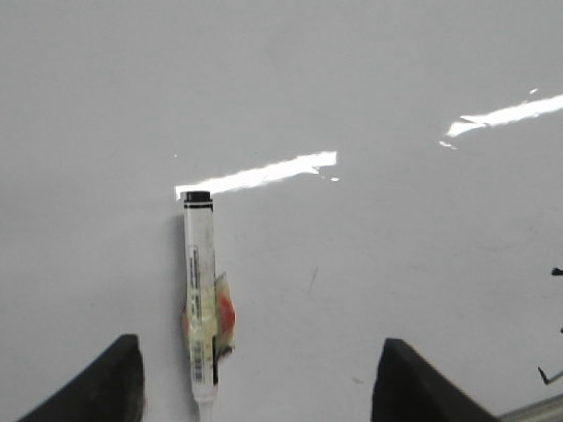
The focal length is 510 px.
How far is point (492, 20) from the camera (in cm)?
31.9
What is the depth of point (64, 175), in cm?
27.2
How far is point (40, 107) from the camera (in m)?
0.267
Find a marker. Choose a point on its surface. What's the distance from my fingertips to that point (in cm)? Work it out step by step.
Where the fingertips would meet: pixel (259, 372), depth ~ 11.6 cm
Marker: pixel (197, 206), depth ~ 26.3 cm
Forward = object depth - fingertip depth = 26.3 - 11.6 = 14.7 cm
Right of the fingertips ~ -3.3 cm
Down from the fingertips ~ -4.4 cm
Distance = sqrt(forward**2 + right**2 + down**2) = sqrt(14.7**2 + (-3.3)**2 + (-4.4)**2) = 15.7 cm
